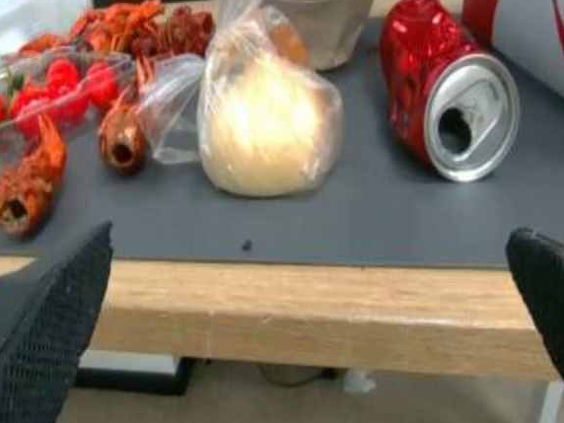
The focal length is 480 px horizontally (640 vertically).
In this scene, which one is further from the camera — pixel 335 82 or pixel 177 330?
pixel 335 82

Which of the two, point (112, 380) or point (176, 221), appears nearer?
point (176, 221)

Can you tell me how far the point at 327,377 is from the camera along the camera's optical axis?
1.229 m

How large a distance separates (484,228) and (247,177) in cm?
12.6

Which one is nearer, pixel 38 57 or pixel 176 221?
pixel 176 221

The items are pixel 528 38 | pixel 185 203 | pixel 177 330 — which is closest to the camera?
pixel 177 330

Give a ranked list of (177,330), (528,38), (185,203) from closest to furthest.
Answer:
(177,330) → (185,203) → (528,38)

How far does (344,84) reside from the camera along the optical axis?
0.414 meters

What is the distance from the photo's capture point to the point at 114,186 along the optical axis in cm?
30.1

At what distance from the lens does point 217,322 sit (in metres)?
0.213

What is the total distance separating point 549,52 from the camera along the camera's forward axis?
349 millimetres

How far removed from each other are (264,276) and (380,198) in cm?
8.2

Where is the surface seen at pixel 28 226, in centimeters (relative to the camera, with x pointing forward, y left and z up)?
(25.6, 13.8, -0.6)

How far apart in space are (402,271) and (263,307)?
0.066 meters

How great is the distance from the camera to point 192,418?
3.814 feet

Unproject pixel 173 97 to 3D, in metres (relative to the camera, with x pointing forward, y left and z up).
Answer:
(0.286, 0.065, 0.051)

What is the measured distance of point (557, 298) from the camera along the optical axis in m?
0.104

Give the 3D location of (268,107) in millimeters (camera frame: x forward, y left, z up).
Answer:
(268, 8, 43)

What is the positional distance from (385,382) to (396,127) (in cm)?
98.3

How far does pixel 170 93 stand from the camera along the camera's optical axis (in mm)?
285

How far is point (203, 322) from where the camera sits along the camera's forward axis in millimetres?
214

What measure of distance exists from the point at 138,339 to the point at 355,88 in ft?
0.838

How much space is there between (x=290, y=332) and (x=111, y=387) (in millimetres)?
1170
